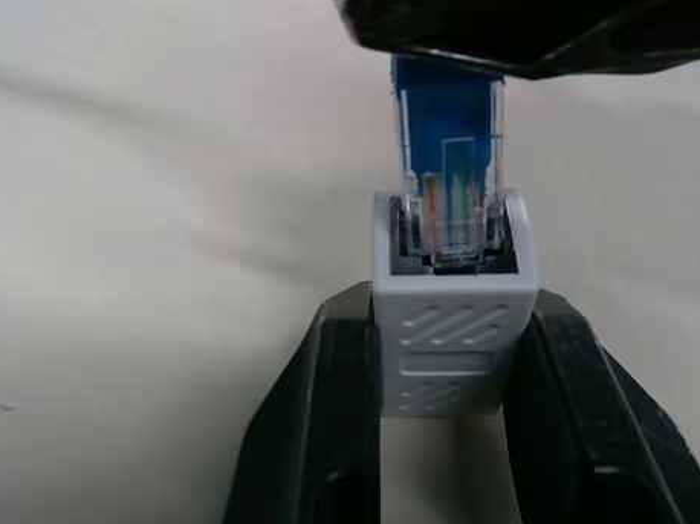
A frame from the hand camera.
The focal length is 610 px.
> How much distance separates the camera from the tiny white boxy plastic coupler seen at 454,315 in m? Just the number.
0.076
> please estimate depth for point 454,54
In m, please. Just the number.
0.064
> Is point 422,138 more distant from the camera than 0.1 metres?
Nope
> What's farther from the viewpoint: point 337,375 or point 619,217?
point 619,217
